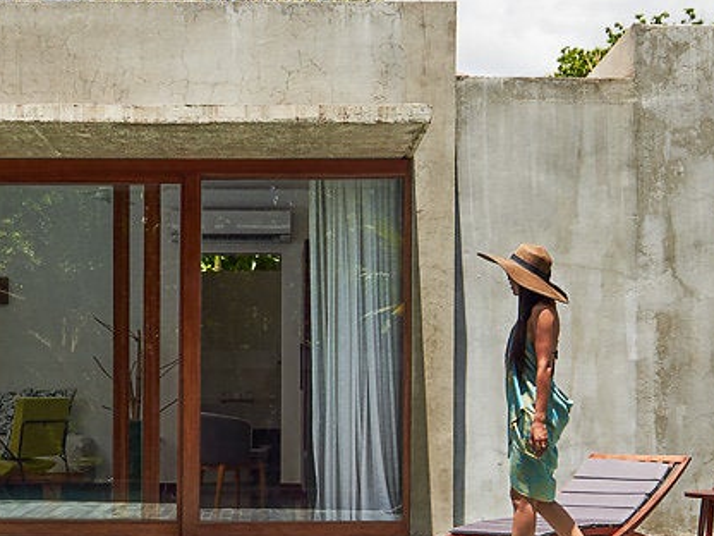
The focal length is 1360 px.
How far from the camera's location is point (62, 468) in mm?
8826

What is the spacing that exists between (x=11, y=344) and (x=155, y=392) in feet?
3.17

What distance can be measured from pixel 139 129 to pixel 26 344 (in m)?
1.91

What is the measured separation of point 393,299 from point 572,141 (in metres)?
1.65

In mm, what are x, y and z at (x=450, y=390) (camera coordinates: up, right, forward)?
(-813, 620, 8906)

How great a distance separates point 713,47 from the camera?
939 centimetres

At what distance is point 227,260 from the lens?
8966 mm

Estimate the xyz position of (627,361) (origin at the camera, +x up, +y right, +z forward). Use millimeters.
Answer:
(-643, 1856, 9205)

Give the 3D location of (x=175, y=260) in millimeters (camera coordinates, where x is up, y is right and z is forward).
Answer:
(43, -1170, 8895)

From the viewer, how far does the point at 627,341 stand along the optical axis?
921 centimetres

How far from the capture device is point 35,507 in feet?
28.9

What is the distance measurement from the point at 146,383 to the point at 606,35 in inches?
759

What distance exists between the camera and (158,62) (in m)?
9.08

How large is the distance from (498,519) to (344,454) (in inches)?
43.4

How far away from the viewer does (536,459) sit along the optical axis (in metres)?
6.28

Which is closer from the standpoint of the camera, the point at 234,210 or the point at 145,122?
the point at 145,122

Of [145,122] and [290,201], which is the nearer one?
[145,122]

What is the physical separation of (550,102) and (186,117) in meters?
2.85

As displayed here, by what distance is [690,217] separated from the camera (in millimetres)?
9294

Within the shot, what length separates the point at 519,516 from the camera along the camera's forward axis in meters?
6.46

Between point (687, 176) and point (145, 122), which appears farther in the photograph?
point (687, 176)
